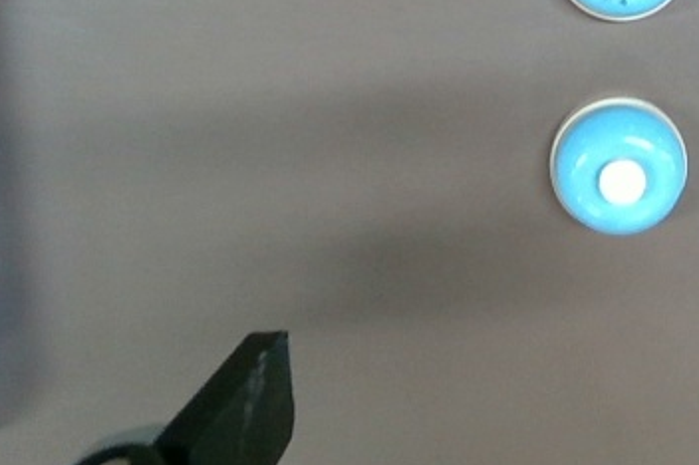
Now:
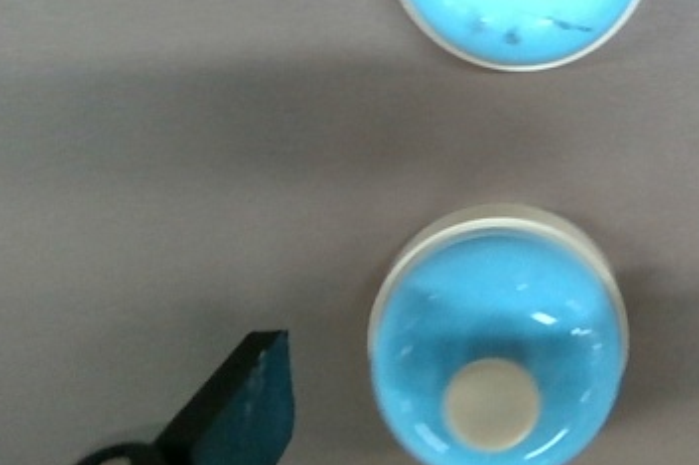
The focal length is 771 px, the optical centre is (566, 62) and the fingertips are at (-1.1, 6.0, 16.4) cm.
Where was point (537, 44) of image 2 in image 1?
[635, 4]
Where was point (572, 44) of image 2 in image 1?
[653, 4]
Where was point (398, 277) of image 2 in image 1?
[566, 130]
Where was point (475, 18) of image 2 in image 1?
out of view
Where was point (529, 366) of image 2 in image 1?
[640, 165]
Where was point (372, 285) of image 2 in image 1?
[550, 138]
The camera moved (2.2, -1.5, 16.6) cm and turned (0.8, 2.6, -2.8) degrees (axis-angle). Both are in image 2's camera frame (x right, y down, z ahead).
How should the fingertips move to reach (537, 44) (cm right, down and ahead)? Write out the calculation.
Match in image 1: (635, 4)
Lens distortion: small
Corrected for the turn = (635, 4) rotated by (-0.8, -2.6, 2.8) degrees = (602, 18)
Shift in x = 602 - 537 = 65 px
Pixels from centre = 602 - 566 = 36 px
Depth = (focal length * move right - pixels from centre * move ahead) / shift = (771 * 2.2 - 36 * 16.6) / 65 = (1696.2 - 597.6) / 65 = 1098.6 / 65 = 16.9 cm
Right of the camera = (x - centre x) * depth / focal length = (537 - 566) * 16.9 / 771 = -0.6 cm
Down from the camera = (y - centre y) * depth / focal length = (44 - 62) * 16.9 / 771 = -0.4 cm
From the fingertips = (right, down, depth) - fingertips = (-0.6, -0.4, 16.9) - (-1.1, 6.0, 16.4) = (0.5, -6.4, 0.5) cm
Between the fingers? no
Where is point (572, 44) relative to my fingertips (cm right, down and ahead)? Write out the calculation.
Match in image 1: (653, 4)
Lens distortion: small
Corrected for the turn = (653, 4) rotated by (-0.8, -2.6, 2.8) degrees = (620, 18)
Shift in x = 620 - 572 = 48 px
Pixels from centre = 620 - 566 = 54 px
Depth = (focal length * move right - pixels from centre * move ahead) / shift = (771 * 2.2 - 54 * 16.6) / 48 = (1696.2 - 896.4) / 48 = 799.8 / 48 = 16.7 cm
Right of the camera = (x - centre x) * depth / focal length = (572 - 566) * 16.7 / 771 = 0.1 cm
Down from the camera = (y - centre y) * depth / focal length = (44 - 62) * 16.7 / 771 = -0.4 cm
From the fingertips = (right, down, depth) - fingertips = (0.1, -0.4, 16.7) - (-1.1, 6.0, 16.4) = (1.2, -6.4, 0.3) cm
Between the fingers? no
